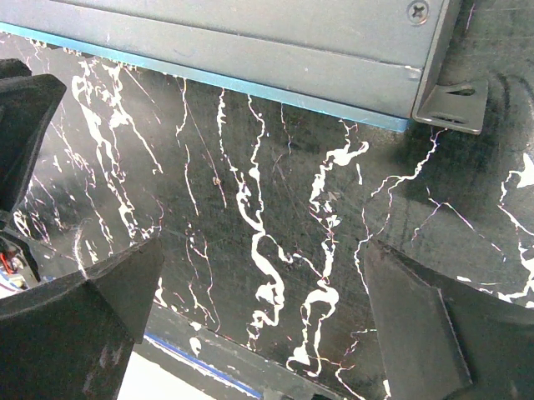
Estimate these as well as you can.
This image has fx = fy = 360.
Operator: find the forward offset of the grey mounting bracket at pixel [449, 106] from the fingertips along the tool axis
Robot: Approx. 0.8 in.
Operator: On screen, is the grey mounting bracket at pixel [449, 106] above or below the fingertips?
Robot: In the picture, the grey mounting bracket at pixel [449, 106] is above the fingertips.
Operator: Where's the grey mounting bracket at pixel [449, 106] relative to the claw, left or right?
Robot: Pretty sure it's right.
